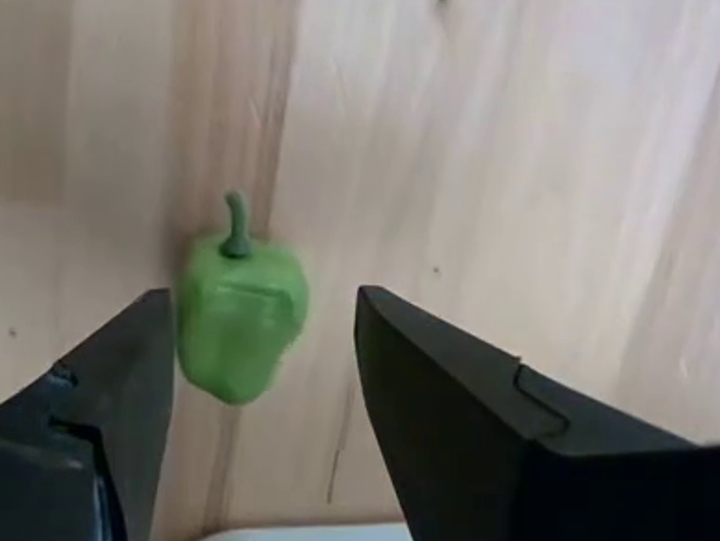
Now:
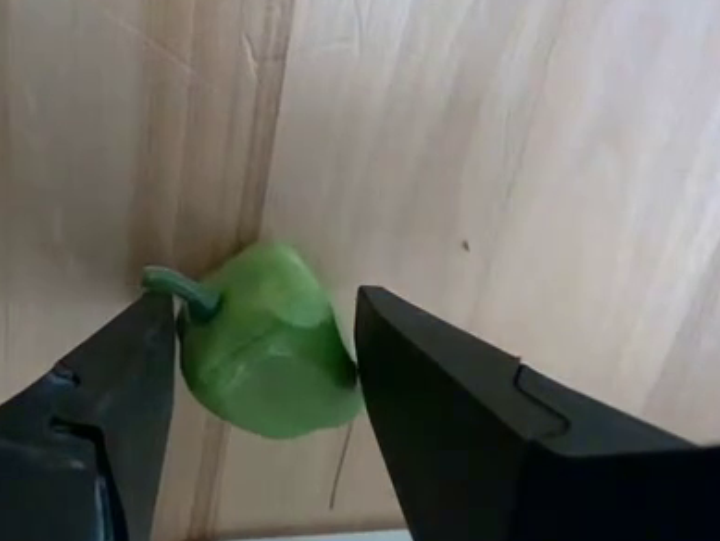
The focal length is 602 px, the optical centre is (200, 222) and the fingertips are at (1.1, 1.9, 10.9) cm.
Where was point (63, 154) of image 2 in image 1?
[107, 184]
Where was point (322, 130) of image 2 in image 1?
[316, 172]
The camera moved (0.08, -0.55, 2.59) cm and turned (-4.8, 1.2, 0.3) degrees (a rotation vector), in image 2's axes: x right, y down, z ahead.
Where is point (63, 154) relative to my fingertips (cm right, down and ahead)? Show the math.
Match in image 1: (107, 184)
Lens distortion: small
With the camera's turn undone = (107, 184) rotated by (4.8, -1.2, -0.3) degrees = (93, 133)
Disparity in x = 93 - 63 = 30 px
Pixels from centre = 93 - 200 = -107 px
Depth = (focal length * move right - pixels from centre * move ahead) / disparity = (602 * 0.08 - (-107) * 2.59) / 30 = (48.16 - (-277.13)) / 30 = 325.29 / 30 = 10.8 cm
Right of the camera = (x - centre x) * depth / focal length = (63 - 200) * 10.8 / 602 = -2.5 cm
Down from the camera = (y - centre y) * depth / focal length = (154 - 222) * 10.8 / 602 = -1.2 cm
From the fingertips = (right, down, depth) - fingertips = (-2.5, -1.2, 10.8) - (1.1, 1.9, 10.9) = (-3.6, -3.1, -0.1) cm
Between the fingers? no
